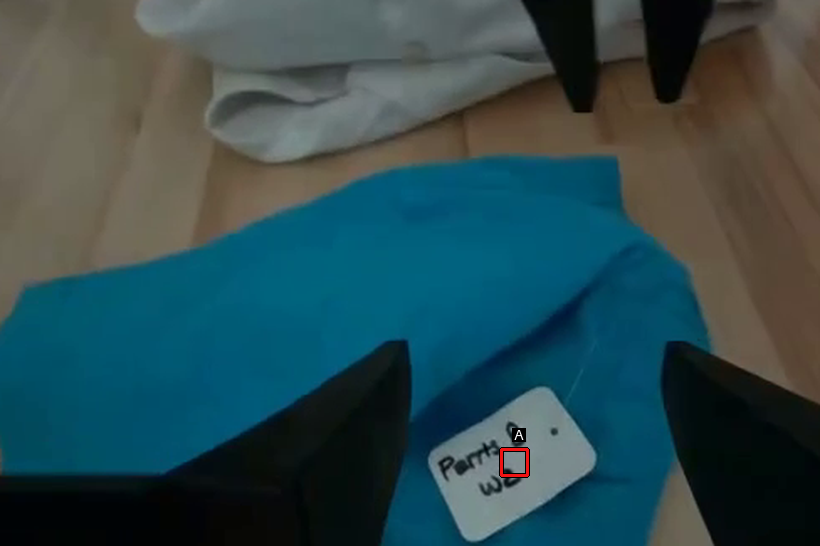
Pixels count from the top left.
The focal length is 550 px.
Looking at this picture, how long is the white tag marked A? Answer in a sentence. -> It's about 51 mm long.
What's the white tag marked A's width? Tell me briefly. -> roughly 33 mm
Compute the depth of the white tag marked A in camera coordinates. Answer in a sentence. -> The depth is 181 mm.
